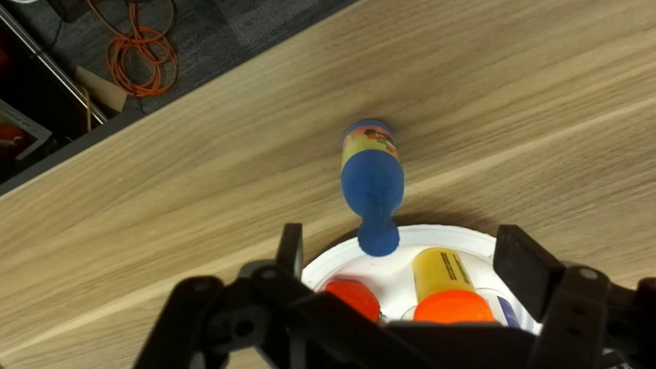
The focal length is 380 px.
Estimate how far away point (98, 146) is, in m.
0.259
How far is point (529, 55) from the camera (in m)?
0.219
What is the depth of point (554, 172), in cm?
25.4
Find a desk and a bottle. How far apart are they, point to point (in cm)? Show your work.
Desk: at (205, 200), depth ≈ 27.6 cm
Bottle: at (373, 180), depth ≈ 17.7 cm
Difference in the image plane ≈ 11.3 cm
Depth difference = 27.6 − 17.7 = 9.9 cm
Straight-line distance = √(difference in the image plane² + depth difference²) = √(11.3² + 9.9²) = 15.0 cm
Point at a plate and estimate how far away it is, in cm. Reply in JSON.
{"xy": [445, 233], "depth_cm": 25.6}
